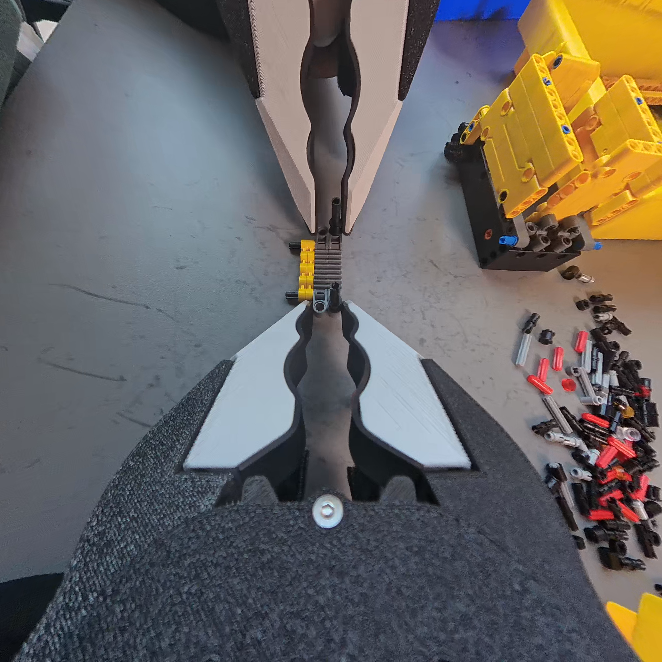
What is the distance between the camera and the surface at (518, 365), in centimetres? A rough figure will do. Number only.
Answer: 18
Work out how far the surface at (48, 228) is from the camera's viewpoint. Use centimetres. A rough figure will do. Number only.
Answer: 14
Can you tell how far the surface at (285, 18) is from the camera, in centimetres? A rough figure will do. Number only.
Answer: 11
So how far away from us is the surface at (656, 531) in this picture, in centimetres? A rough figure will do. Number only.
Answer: 16
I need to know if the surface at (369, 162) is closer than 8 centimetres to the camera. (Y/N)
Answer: N
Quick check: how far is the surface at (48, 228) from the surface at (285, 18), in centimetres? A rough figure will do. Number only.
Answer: 15
